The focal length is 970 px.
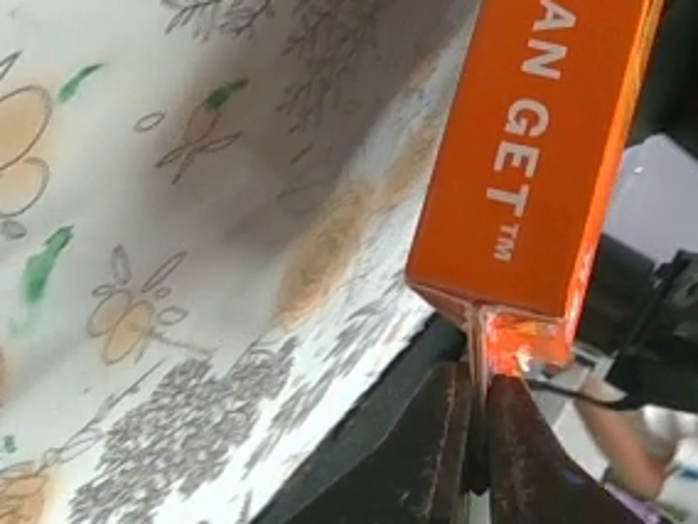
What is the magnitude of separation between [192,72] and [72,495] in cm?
8.9

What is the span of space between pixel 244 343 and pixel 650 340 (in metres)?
0.312

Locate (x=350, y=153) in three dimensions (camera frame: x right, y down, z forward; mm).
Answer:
(1, -25, 230)

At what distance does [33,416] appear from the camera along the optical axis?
0.167 metres

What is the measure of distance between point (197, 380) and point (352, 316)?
0.282ft

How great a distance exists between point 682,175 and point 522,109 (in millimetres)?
705

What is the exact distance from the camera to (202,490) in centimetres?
26.1

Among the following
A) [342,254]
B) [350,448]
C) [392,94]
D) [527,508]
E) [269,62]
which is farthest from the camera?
[350,448]

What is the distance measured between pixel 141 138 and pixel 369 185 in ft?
0.347

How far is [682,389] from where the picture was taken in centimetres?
47.8

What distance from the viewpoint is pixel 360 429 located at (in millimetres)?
393

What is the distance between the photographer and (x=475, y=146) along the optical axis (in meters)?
0.135

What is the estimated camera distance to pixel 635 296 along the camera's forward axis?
50.1 cm

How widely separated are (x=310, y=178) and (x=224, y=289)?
3.1 centimetres

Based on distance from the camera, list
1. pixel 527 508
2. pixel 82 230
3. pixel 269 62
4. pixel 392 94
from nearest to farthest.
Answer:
pixel 527 508
pixel 82 230
pixel 269 62
pixel 392 94

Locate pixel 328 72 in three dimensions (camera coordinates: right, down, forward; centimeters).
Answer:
(-0.4, -3.8, 19.7)

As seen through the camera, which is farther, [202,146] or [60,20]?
[202,146]

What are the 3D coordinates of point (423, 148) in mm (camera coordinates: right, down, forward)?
(22, -32, 276)

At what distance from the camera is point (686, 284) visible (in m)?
0.493

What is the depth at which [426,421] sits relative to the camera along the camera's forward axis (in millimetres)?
115

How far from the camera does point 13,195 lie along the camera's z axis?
0.134 meters

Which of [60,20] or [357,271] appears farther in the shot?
[357,271]

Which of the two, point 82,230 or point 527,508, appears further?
point 82,230
